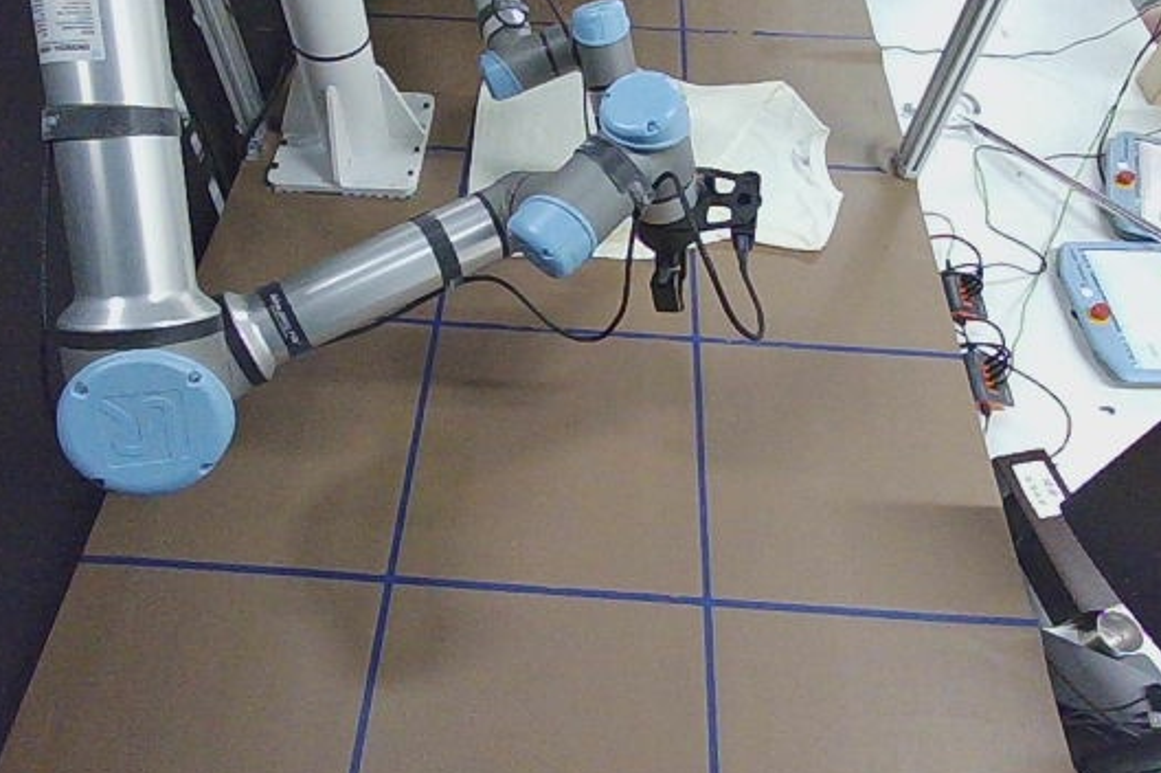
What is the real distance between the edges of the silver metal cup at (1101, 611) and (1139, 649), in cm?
6.1
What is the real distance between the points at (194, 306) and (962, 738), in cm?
92.3
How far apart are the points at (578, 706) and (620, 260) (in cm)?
68.3
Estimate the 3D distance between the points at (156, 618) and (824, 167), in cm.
125.6
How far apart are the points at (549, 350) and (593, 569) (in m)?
0.344
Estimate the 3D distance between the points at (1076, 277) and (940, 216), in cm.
24.8
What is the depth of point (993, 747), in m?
0.911
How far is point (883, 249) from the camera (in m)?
1.343
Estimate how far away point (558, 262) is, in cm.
71.3
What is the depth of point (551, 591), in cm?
101.0
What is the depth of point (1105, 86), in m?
1.756
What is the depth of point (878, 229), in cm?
136.5
